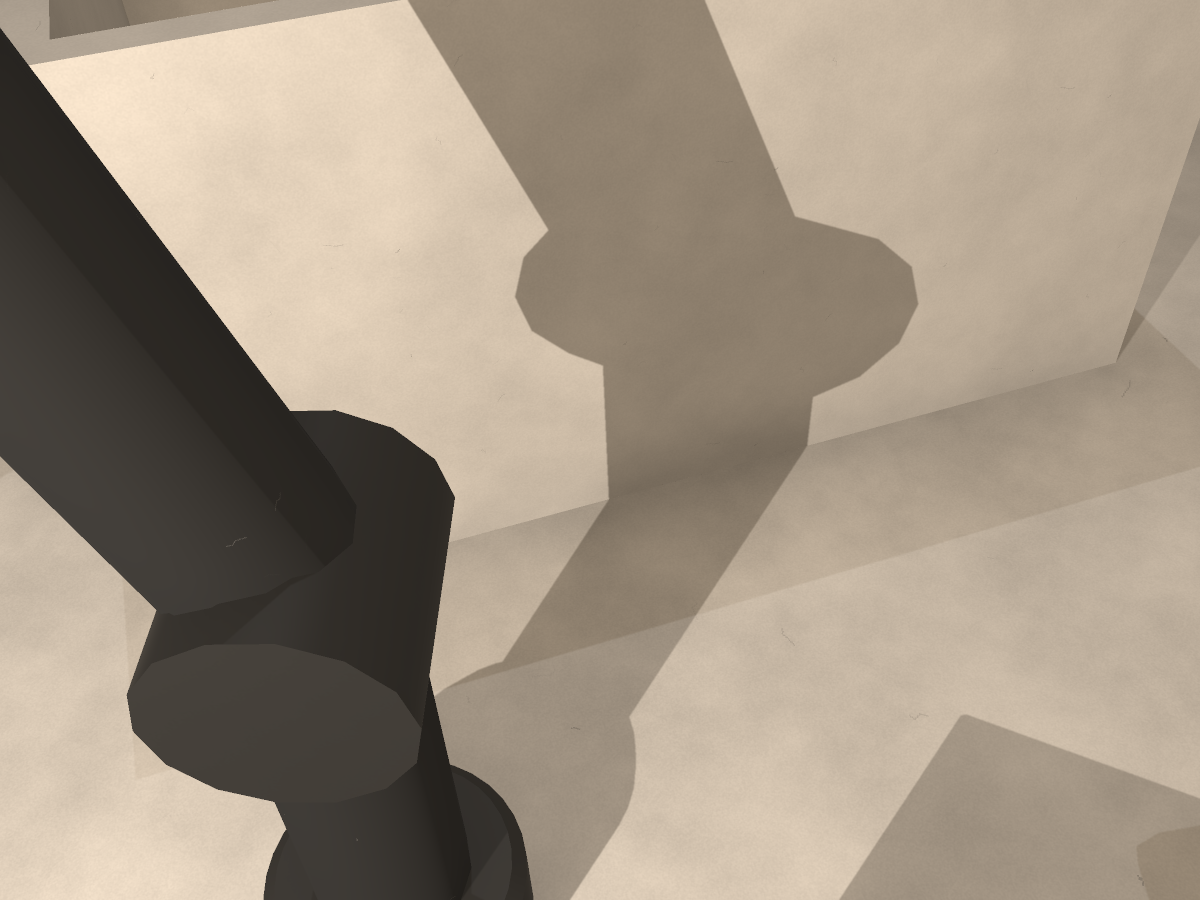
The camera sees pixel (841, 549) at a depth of 474 millimeters.
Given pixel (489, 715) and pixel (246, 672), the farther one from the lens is pixel (489, 715).
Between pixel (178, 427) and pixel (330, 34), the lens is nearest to pixel (178, 427).
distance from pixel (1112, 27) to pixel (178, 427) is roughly 356 millimeters
